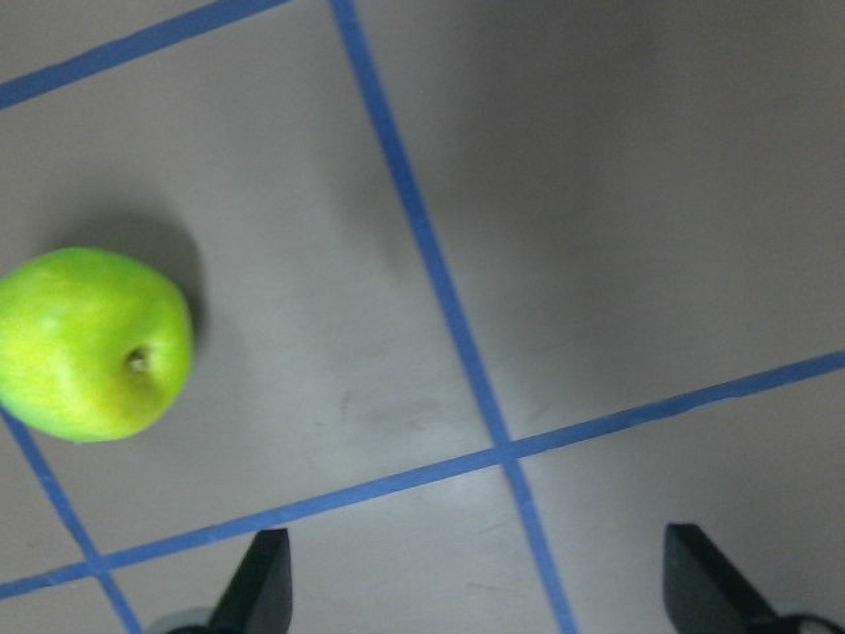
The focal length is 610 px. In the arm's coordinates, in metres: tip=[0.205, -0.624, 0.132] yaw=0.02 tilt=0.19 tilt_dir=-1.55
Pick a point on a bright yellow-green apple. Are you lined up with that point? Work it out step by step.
Bright yellow-green apple: at (95, 326)
Where the gripper would land: (451, 355)
Offset right in the picture ≈ -0.144 m
Offset up in the picture ≈ 0.028 m
Picture right, in the arm's axes = (cos(yaw), sin(yaw)) = (cos(0.02), sin(0.02)) = (1.000, 0.020)
Picture up, in the arm's axes = (-sin(yaw), cos(yaw)) = (-0.020, 1.000)
Move = offset right * picture right + offset up * picture up = -0.144 * (1.000, 0.020) + 0.028 * (-0.020, 1.000) = (-0.145, 0.025) m
Goal = tip + move = (0.205, -0.624) + (-0.145, 0.025) = (0.060, -0.599) m
Length of the move = sqrt((-0.145)^2 + 0.025^2) = 0.147 m
Lined up (within 0.02 m)? 0.147 >= 0.02, so no
